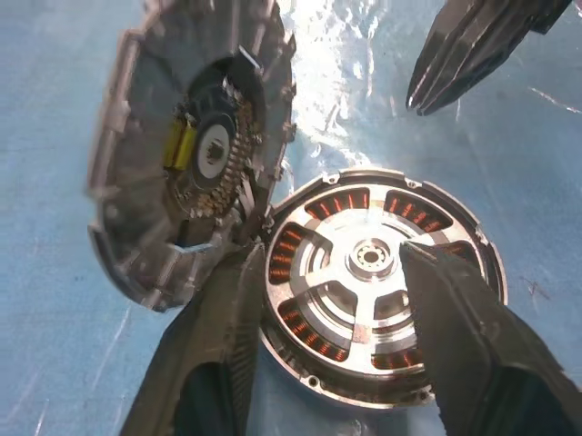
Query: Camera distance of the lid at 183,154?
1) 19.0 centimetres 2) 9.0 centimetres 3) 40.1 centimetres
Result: 2
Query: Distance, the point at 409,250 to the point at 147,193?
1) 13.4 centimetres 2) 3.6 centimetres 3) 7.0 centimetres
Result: 3
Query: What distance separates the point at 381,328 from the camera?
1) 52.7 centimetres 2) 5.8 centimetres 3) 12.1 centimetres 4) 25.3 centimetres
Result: 3
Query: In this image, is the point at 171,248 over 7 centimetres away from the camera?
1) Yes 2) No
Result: 1
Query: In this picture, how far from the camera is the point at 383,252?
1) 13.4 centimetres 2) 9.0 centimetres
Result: 1
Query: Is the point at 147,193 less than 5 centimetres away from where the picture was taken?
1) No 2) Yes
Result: 1
